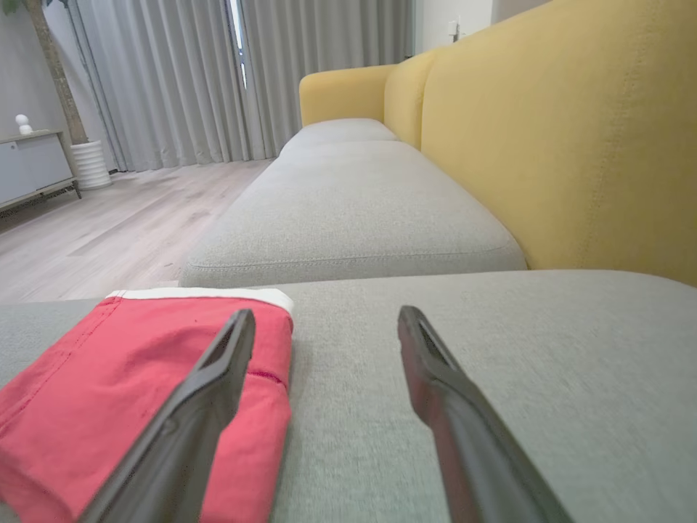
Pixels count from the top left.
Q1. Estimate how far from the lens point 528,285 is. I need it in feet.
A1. 1.2 feet.

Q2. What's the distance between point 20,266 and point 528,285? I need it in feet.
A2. 6.4 feet.

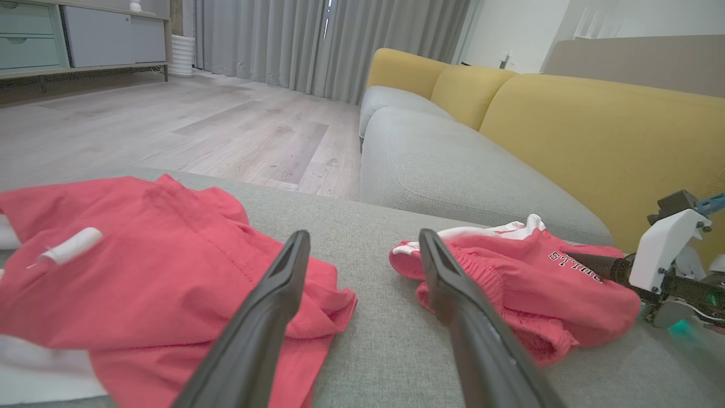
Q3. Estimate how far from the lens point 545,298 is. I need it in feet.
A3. 0.6 feet.

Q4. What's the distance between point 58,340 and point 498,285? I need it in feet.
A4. 0.8 feet.

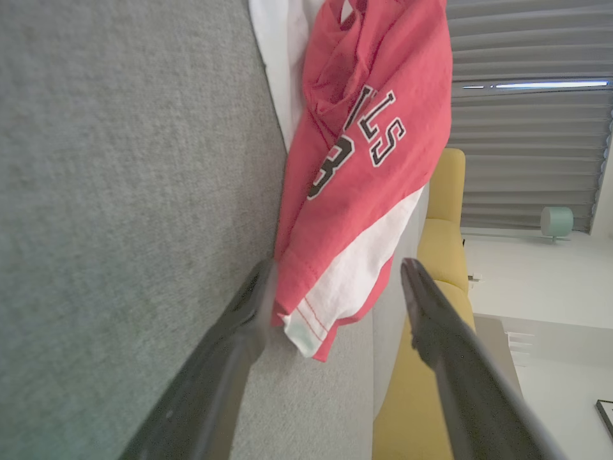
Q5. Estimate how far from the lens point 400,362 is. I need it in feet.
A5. 3.5 feet.

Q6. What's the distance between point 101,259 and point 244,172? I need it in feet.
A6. 0.2 feet.

